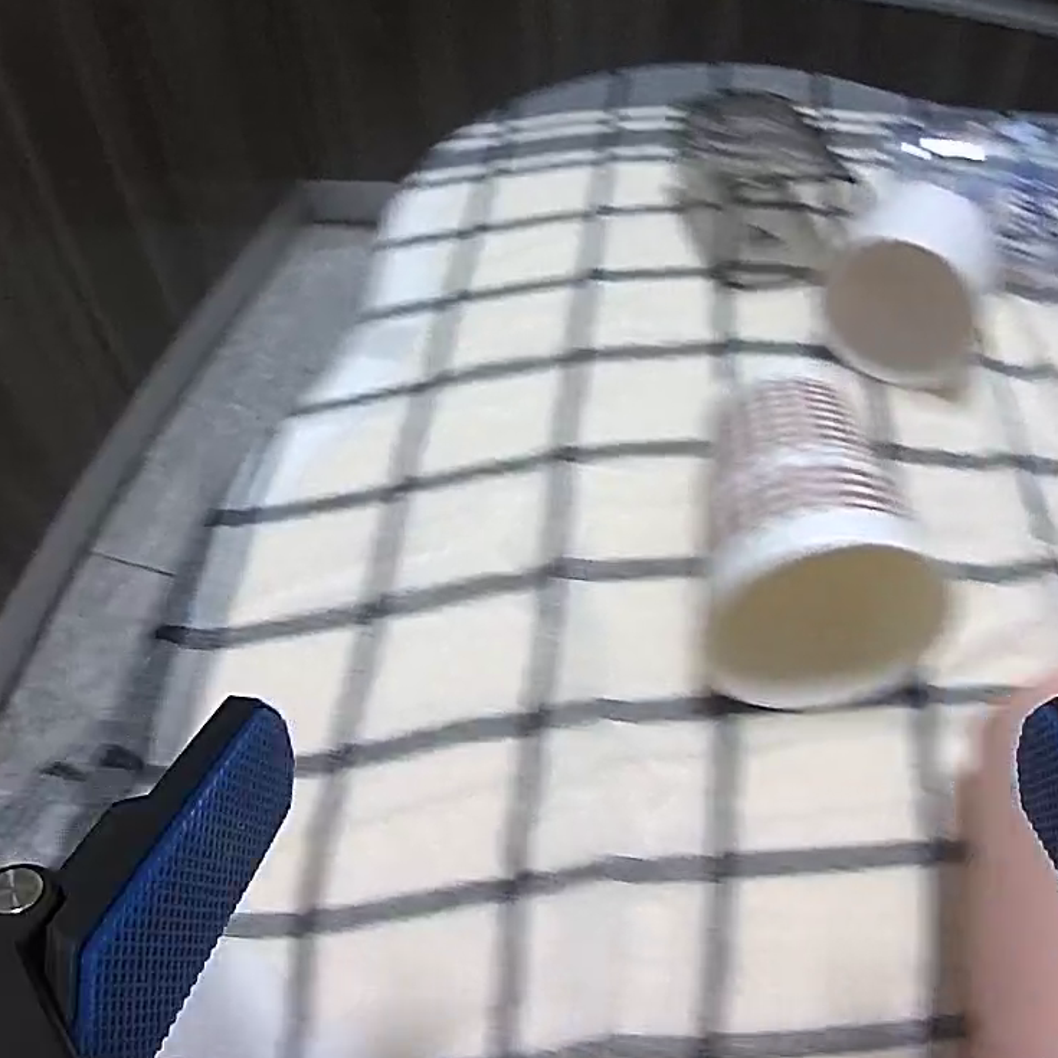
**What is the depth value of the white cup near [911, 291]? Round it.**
32 cm.

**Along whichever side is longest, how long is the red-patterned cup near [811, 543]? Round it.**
10 cm.

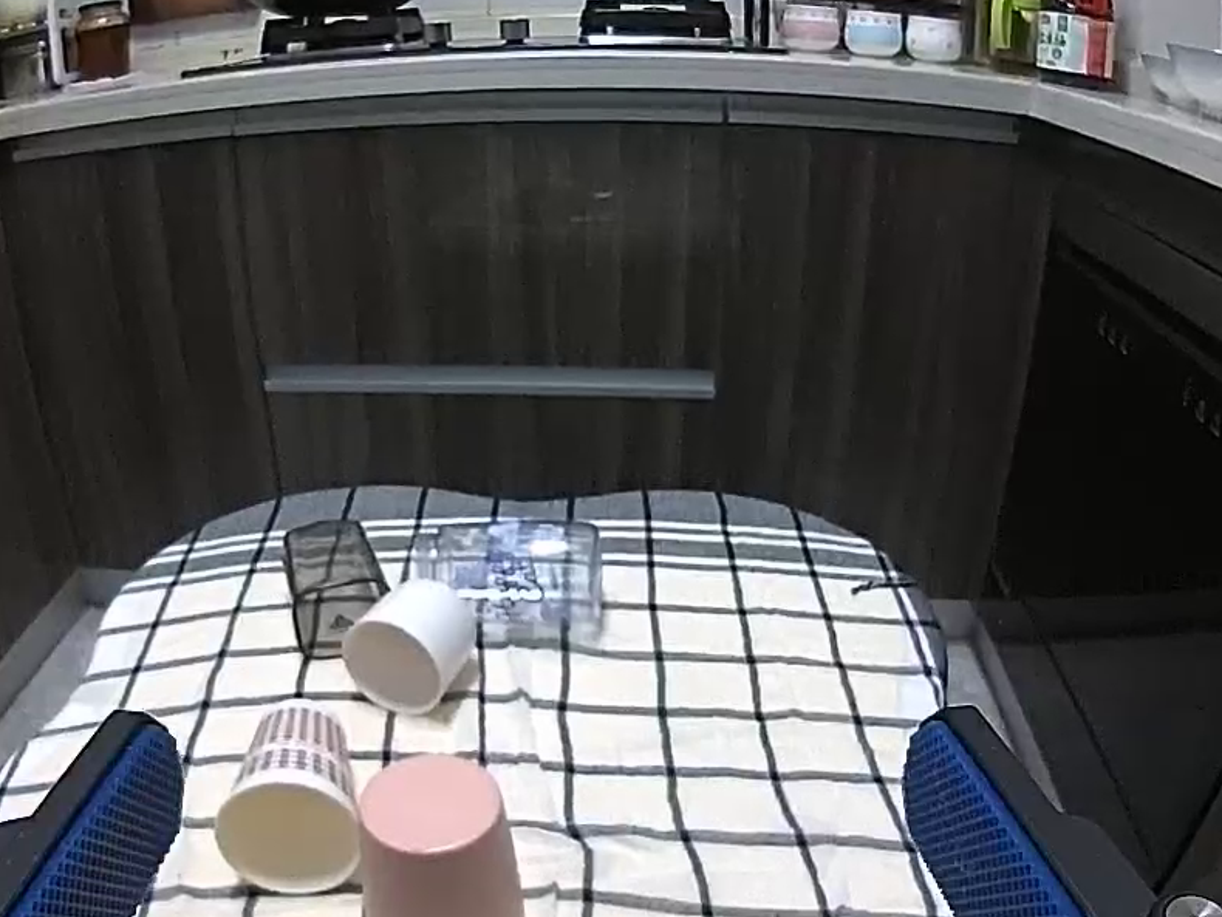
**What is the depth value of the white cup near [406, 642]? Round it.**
54 cm.

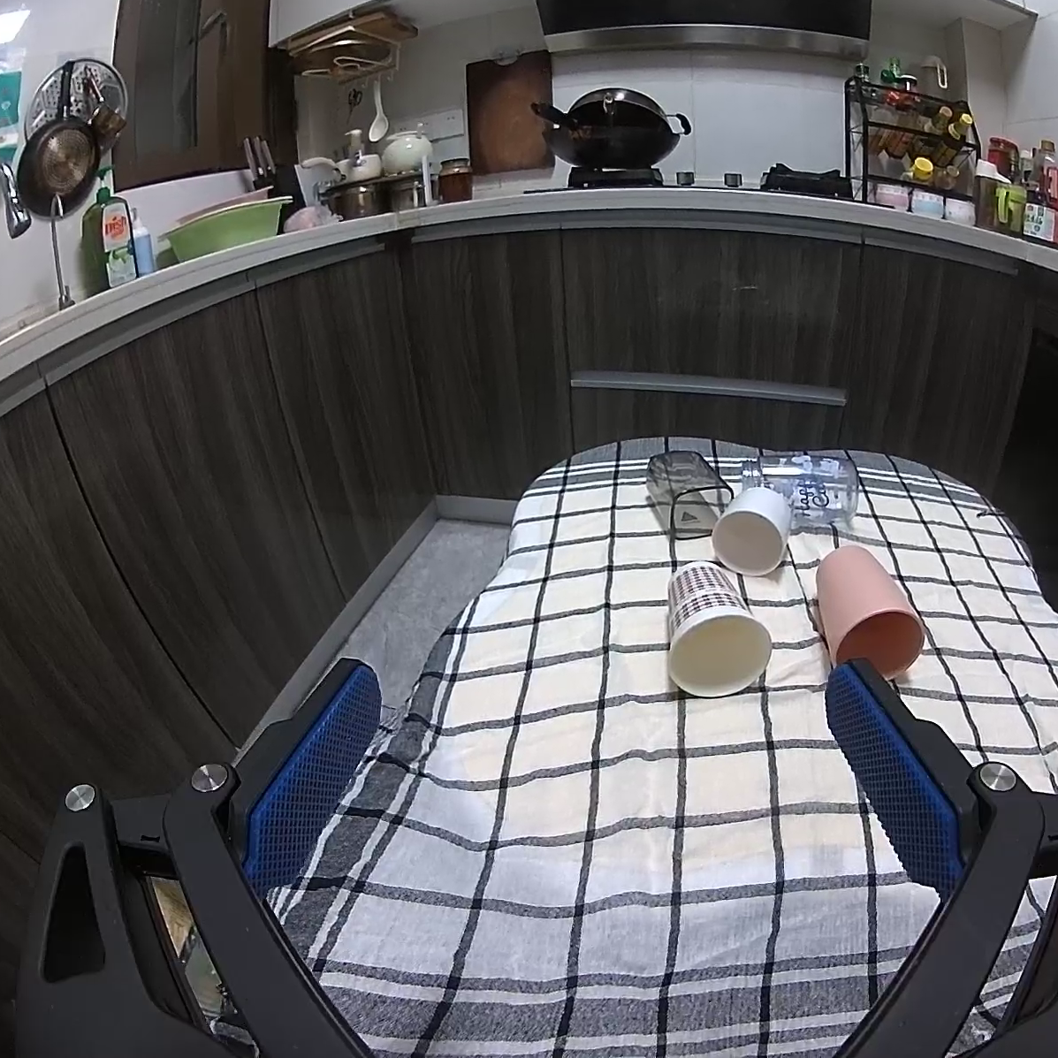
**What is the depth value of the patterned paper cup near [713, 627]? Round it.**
35 cm.

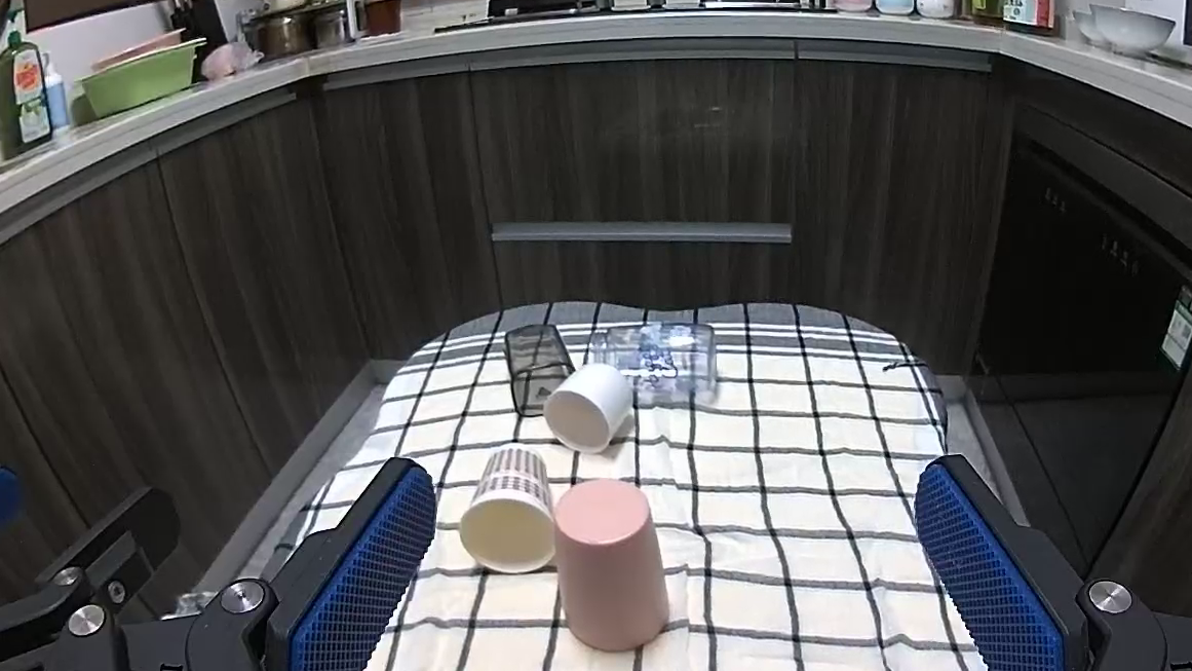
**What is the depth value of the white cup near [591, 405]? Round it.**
54 cm.

